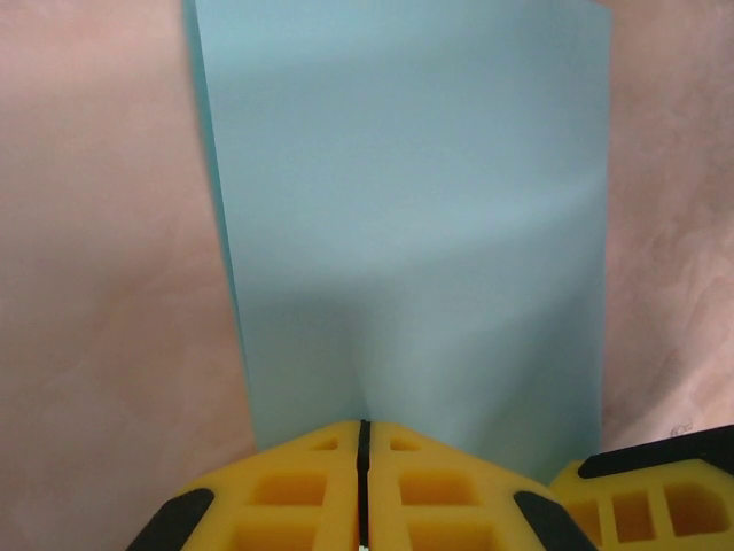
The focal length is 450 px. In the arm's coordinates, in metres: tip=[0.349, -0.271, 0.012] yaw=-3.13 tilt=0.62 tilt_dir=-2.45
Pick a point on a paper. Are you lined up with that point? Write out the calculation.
Paper: at (406, 149)
Where the gripper would land if lowered straight down: (360, 441)
Error right in the picture ~ 0.010 m
Error up in the picture ~ 0.061 m
Picture right, in the arm's axes = (cos(yaw), sin(yaw)) = (cos(-3.13), sin(-3.13)) = (-1.000, -0.012)
Picture up, in the arm's axes = (-sin(yaw), cos(yaw)) = (0.012, -1.000)
Move = error right * picture right + error up * picture up = 0.010 * (-1.000, -0.012) + 0.061 * (0.012, -1.000) = (-0.009, -0.061) m
Goal = tip + move = (0.349, -0.271) + (-0.009, -0.061) = (0.340, -0.332) m
Distance to move = sqrt((-0.009)**2 + (-0.061)**2) = 0.062 m
Lined up (within 0.02 m)? 0.062 >= 0.02, so no
